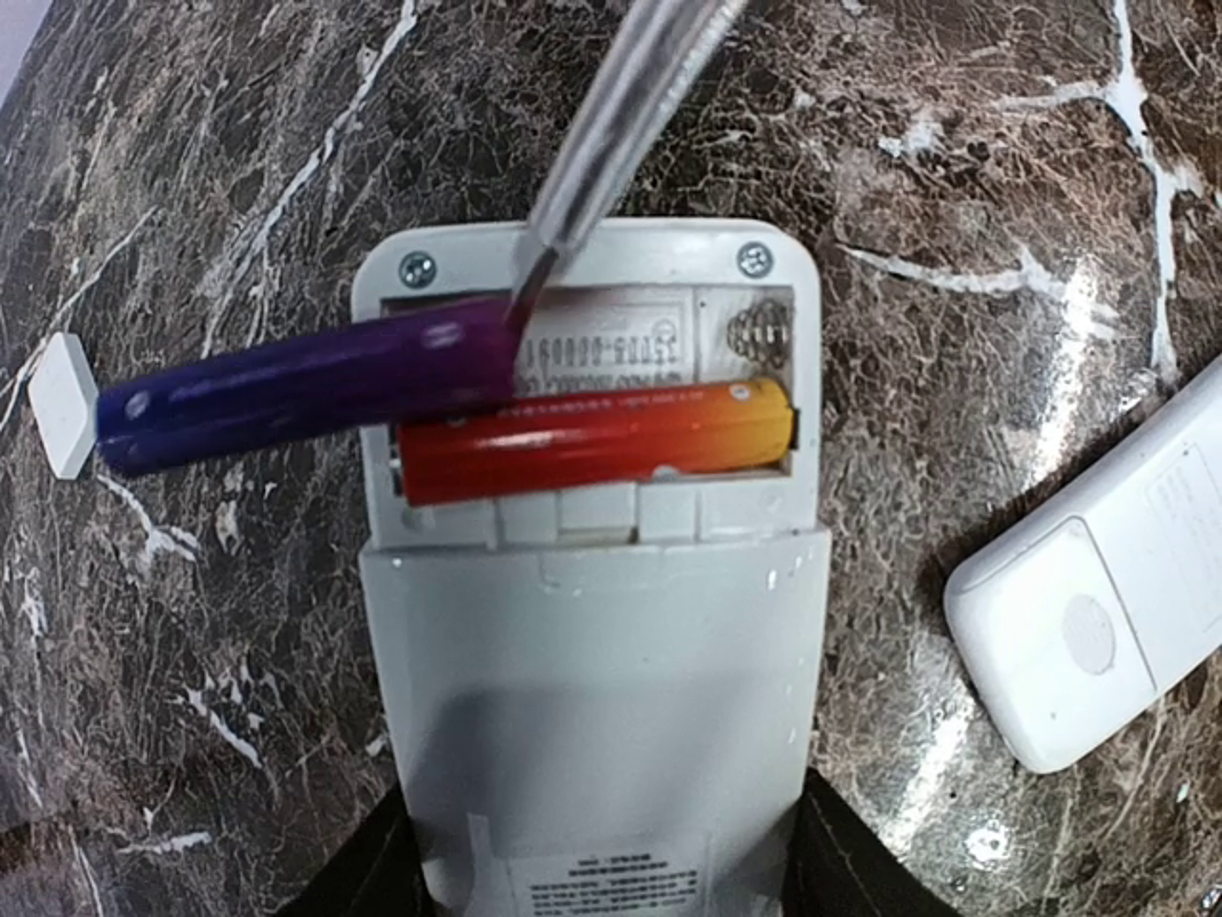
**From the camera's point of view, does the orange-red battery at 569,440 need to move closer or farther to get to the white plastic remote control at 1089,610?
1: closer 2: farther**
2

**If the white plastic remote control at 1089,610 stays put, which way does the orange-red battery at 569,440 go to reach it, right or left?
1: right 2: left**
1

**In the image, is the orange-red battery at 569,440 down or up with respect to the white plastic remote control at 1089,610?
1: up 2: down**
1

